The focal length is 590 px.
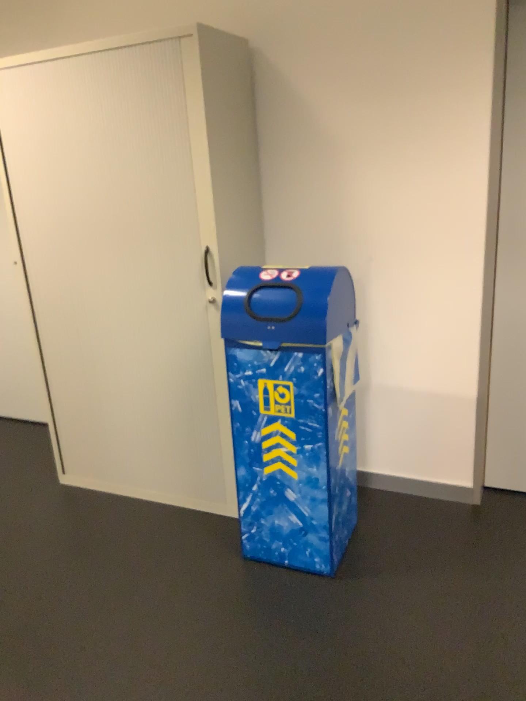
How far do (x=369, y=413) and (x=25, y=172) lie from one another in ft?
5.88

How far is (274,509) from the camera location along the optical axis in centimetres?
214

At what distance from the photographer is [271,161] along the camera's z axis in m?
2.42

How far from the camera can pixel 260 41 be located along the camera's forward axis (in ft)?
7.50

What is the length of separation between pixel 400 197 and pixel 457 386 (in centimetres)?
80

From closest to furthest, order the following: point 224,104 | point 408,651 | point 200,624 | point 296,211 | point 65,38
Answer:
point 408,651
point 200,624
point 224,104
point 296,211
point 65,38

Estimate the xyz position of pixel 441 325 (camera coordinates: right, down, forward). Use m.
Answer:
(0.72, -0.07, 2.36)

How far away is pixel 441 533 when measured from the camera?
7.59ft

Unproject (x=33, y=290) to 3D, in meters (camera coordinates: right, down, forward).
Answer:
(-1.02, -0.23, 2.61)

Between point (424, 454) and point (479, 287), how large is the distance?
0.77m

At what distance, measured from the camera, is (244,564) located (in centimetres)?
221

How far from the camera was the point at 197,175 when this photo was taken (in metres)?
2.12

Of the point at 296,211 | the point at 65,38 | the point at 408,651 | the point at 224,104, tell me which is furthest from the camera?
the point at 65,38

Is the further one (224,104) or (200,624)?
(224,104)

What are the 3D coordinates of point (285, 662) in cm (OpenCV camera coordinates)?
(7, 96, 176)

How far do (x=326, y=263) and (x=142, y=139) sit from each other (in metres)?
0.87

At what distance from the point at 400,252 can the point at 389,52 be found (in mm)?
727

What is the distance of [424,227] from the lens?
227cm

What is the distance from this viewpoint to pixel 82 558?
2.29m

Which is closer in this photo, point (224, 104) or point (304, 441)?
point (304, 441)

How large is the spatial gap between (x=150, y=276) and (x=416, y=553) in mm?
1472

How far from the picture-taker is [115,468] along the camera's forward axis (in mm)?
2742

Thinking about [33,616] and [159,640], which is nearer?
[159,640]
